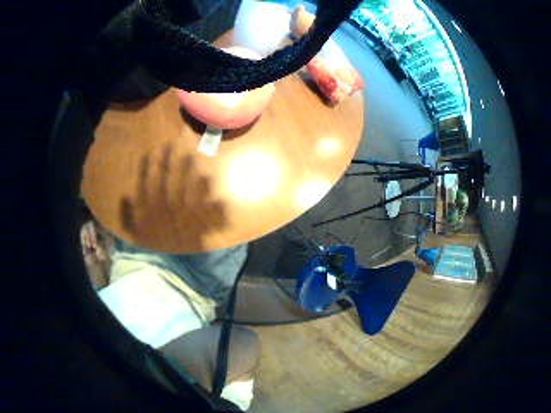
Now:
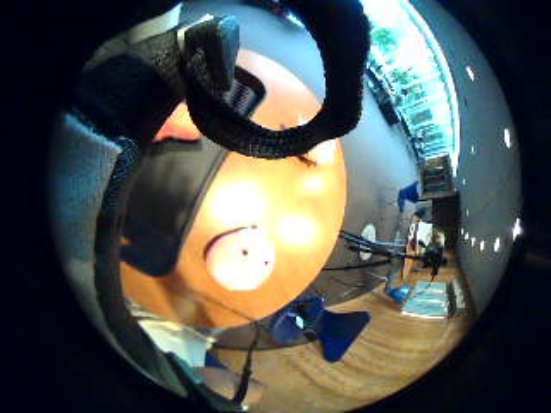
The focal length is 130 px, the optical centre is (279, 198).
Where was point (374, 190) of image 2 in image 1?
[393, 142]
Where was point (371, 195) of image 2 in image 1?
[390, 147]
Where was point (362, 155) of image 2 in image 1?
[374, 105]
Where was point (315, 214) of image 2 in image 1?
hidden
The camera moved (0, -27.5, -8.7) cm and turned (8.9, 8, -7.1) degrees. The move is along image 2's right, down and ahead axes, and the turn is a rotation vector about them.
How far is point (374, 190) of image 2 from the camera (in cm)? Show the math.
Match in image 1: (393, 142)
Lens distortion: too large to triangulate
Depth by eye ≈ 200.3 cm
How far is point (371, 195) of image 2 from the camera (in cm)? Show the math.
Match in image 1: (390, 147)
Lens distortion: too large to triangulate
Depth by eye ≈ 194.0 cm
